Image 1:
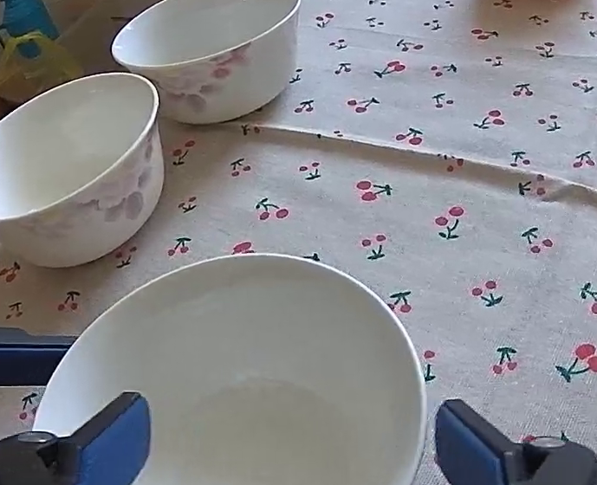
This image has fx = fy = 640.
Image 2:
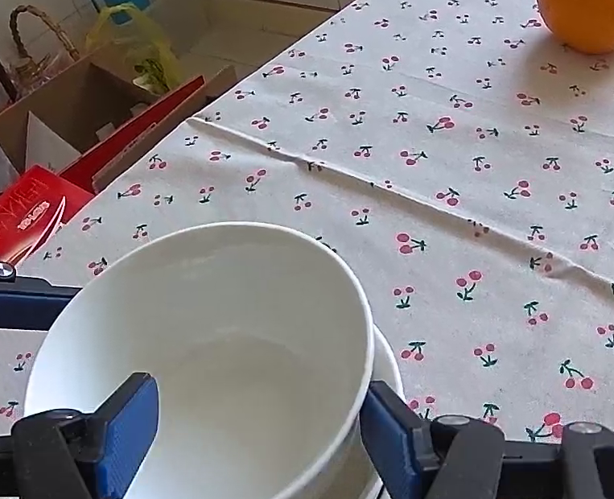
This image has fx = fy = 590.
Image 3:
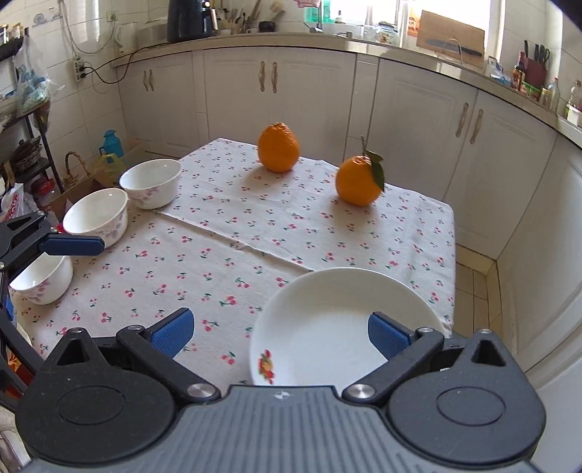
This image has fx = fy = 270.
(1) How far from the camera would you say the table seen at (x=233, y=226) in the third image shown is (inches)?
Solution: 15.2
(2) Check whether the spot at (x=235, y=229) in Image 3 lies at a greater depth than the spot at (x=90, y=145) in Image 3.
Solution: No
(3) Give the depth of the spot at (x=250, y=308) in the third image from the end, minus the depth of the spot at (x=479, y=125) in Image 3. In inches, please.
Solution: -21.0
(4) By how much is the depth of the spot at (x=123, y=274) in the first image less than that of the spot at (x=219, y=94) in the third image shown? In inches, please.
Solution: 34.2
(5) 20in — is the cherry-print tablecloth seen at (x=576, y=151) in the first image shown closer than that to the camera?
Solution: Yes
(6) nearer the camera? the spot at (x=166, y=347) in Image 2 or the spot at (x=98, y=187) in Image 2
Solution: spot at (x=166, y=347) in Image 2
